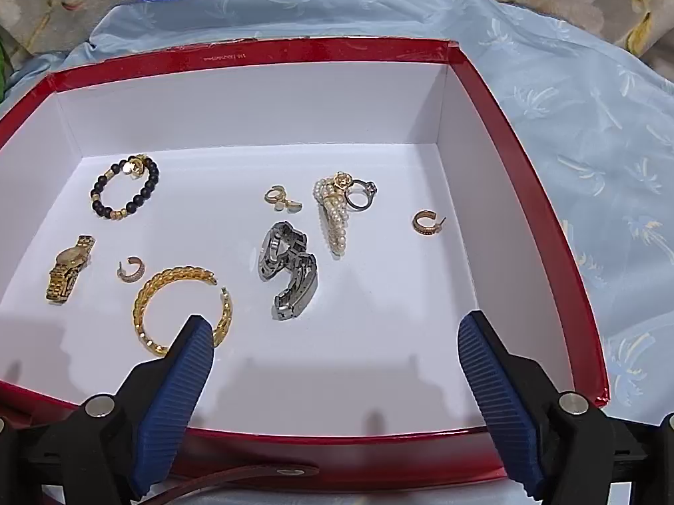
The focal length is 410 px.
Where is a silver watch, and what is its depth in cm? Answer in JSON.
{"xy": [295, 265], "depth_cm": 23.3}
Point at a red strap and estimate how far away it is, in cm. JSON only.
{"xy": [227, 477], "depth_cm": 13.3}
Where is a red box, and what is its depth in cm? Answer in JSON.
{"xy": [533, 185], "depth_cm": 15.4}
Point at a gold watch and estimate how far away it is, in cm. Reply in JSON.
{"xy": [70, 269], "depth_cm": 23.2}
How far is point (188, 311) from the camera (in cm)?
21.9
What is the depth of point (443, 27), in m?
0.411
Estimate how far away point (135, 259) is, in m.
0.241
